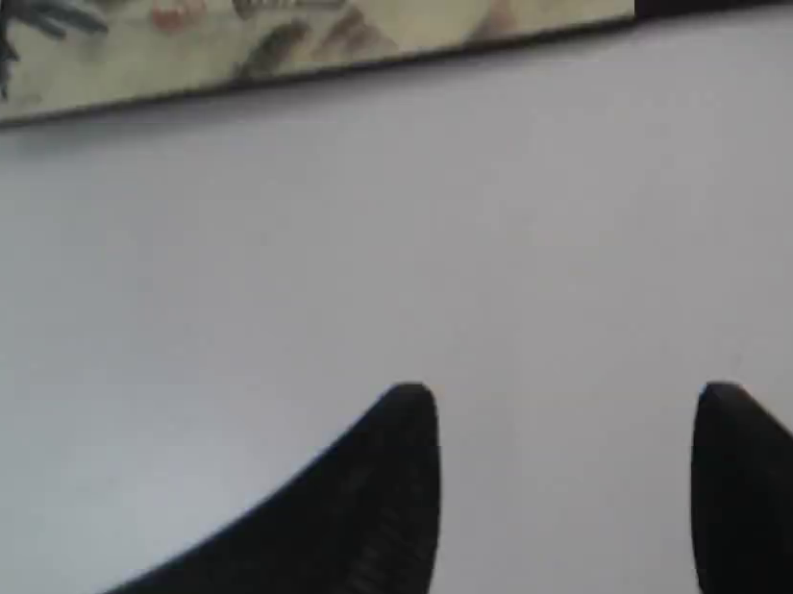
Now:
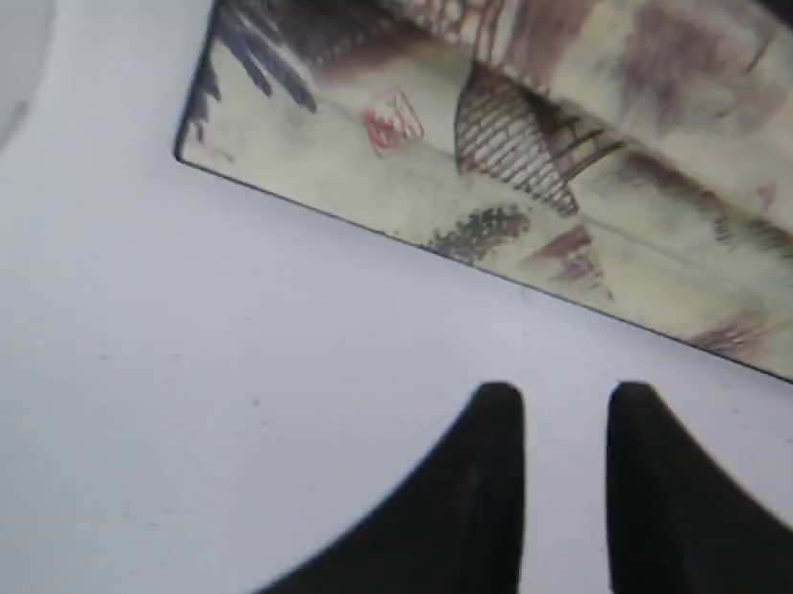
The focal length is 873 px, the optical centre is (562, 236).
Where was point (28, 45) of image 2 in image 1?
out of view
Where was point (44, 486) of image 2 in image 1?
out of view
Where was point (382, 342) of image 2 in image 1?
out of view
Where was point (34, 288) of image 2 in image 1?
out of view
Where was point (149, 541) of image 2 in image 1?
out of view
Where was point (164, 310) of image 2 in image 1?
out of view
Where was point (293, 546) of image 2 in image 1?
out of view
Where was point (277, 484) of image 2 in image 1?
out of view
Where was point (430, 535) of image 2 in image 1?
on the gripper
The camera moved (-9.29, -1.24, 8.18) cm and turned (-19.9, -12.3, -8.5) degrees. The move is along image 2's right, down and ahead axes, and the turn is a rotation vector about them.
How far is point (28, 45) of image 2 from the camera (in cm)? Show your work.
In image 1: out of view, so can't triangulate
Depth ≈ 26.0 cm
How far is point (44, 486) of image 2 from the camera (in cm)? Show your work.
In image 1: out of view, so can't triangulate
Depth ≈ 31.3 cm
